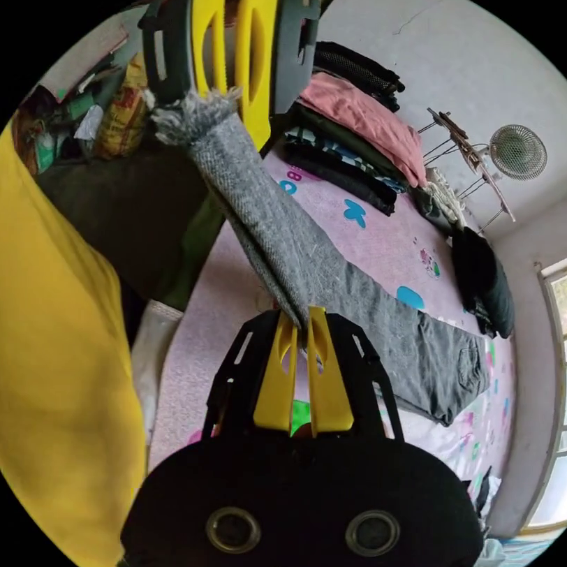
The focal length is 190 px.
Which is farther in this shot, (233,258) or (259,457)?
(233,258)

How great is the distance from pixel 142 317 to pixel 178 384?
133mm

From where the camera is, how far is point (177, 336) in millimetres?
265

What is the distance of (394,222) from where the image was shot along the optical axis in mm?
594

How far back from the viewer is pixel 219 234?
35.7 cm

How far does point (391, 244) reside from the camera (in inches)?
21.09

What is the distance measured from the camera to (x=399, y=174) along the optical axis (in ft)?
1.42

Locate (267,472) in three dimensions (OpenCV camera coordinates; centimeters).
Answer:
(-0.5, 4.8, 3.5)

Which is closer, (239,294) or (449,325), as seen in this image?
(239,294)

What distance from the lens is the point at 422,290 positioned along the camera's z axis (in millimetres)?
510

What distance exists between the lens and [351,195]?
0.56 m

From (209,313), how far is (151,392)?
155mm

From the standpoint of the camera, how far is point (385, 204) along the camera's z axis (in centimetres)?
56.0

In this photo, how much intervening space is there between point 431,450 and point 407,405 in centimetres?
21.5

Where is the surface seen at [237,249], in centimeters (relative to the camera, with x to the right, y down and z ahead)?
(-8.5, -6.3, 35.7)

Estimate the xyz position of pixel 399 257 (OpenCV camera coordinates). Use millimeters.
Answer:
(348, -86, 527)

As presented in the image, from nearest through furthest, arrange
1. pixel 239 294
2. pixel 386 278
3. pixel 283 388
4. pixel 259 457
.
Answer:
pixel 259 457 → pixel 283 388 → pixel 239 294 → pixel 386 278

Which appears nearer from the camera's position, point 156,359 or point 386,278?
point 156,359

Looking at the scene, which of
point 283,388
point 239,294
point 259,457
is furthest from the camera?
point 239,294

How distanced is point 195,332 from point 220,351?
4.9 cm

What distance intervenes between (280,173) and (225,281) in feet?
1.10

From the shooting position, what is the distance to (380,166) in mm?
438

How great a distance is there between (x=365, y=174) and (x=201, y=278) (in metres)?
0.50
